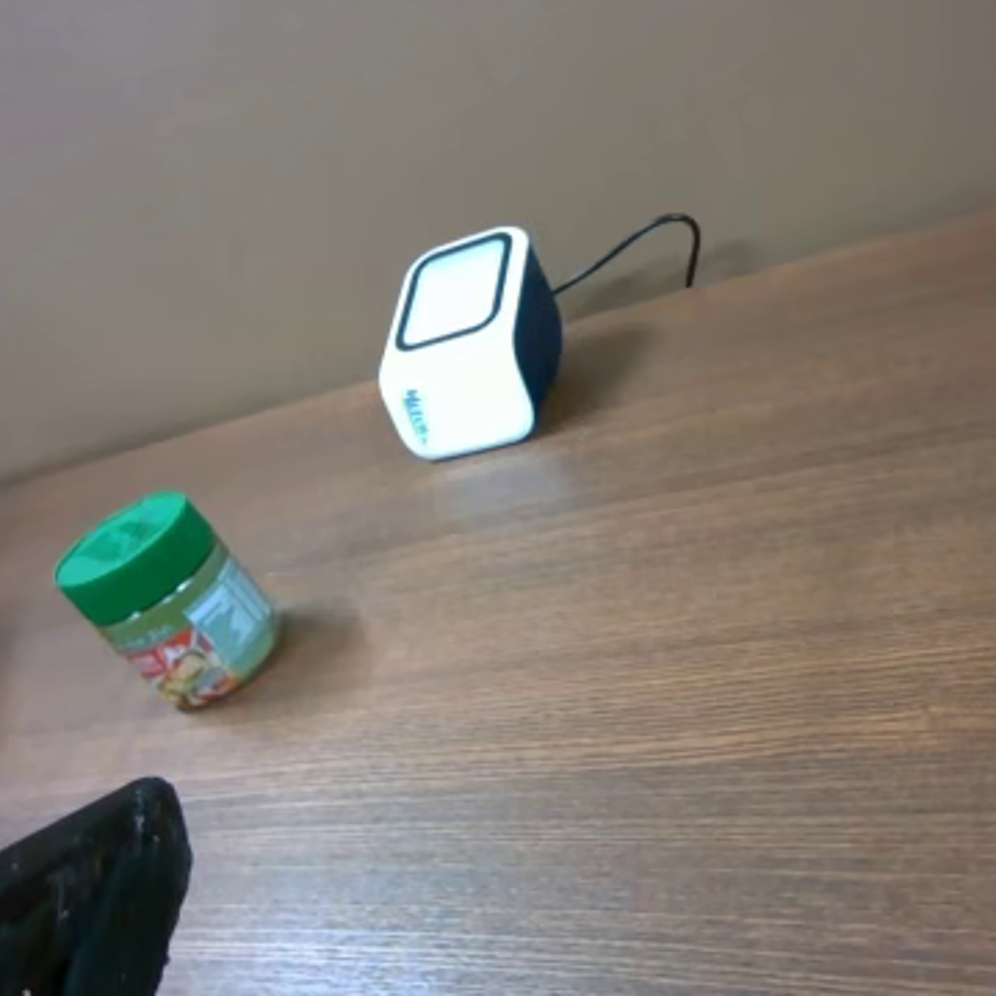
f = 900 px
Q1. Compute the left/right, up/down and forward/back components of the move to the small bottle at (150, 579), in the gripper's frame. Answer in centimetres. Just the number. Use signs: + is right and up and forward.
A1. (-20.4, -12.2, 26.3)

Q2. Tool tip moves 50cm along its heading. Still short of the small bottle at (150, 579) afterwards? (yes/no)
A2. No.

